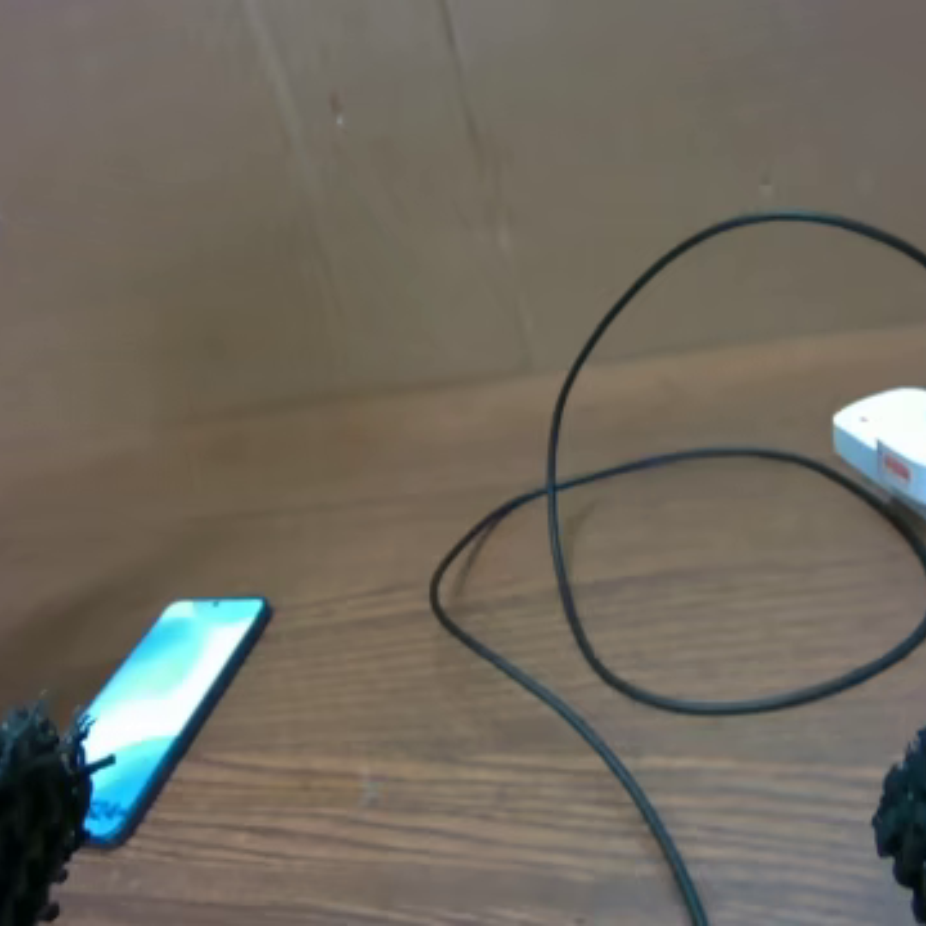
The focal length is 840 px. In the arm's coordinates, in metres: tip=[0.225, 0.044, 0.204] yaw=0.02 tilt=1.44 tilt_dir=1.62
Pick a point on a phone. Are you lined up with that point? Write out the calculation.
Phone: pixel (155, 703)
Where the gripper would land if lowered vertically: below the picture
Offset right in the picture ~ -0.244 m
Offset up in the picture ~ 0.245 m
Picture right, in the arm's axes = (cos(yaw), sin(yaw)) = (cos(0.02), sin(0.02)) = (1.000, 0.020)
Picture up, in the arm's axes = (-sin(yaw), cos(yaw)) = (-0.020, 1.000)
Move = offset right * picture right + offset up * picture up = -0.244 * (1.000, 0.020) + 0.245 * (-0.020, 1.000) = (-0.249, 0.240) m
Target = tip + move = (0.225, 0.044) + (-0.249, 0.240) = (-0.024, 0.284) m
Distance to move = sqrt((-0.249)**2 + 0.240**2) = 0.346 m
Lined up (within 0.02 m)? 0.346 >= 0.02, so no
